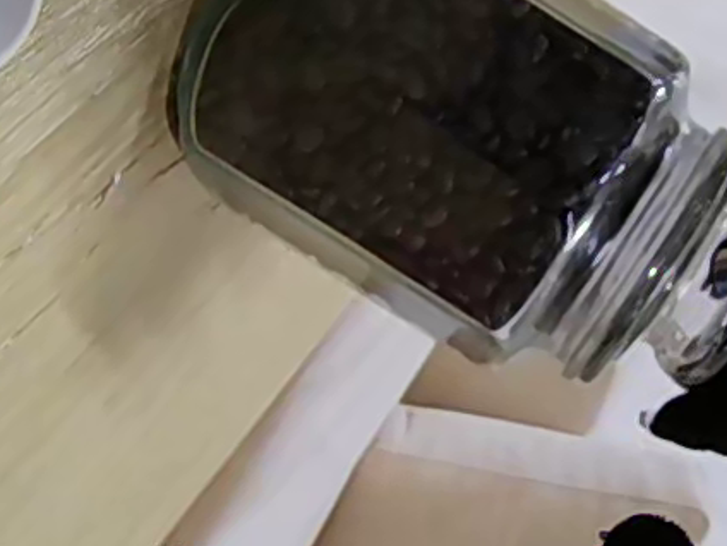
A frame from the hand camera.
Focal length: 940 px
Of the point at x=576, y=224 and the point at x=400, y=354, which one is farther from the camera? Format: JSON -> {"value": "point at x=400, y=354"}
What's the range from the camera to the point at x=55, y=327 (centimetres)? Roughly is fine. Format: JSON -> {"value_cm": 32}
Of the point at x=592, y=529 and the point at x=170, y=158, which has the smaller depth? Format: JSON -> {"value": "point at x=170, y=158"}
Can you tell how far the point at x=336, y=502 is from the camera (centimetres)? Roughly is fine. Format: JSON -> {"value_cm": 60}
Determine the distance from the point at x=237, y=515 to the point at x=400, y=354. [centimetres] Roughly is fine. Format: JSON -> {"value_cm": 14}
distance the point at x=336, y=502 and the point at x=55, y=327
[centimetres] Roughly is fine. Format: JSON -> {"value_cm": 31}
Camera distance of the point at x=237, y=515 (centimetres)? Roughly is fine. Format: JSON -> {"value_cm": 59}
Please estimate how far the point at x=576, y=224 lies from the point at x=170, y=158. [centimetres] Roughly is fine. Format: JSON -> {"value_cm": 13}
